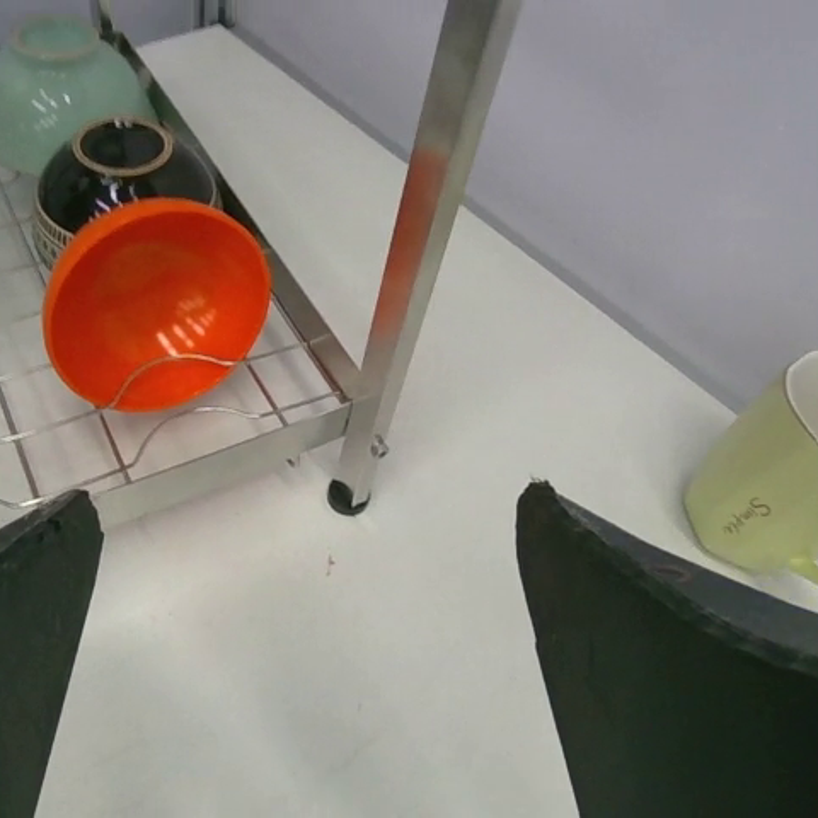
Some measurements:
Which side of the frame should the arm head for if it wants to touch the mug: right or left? right
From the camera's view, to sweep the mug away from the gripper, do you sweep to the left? no
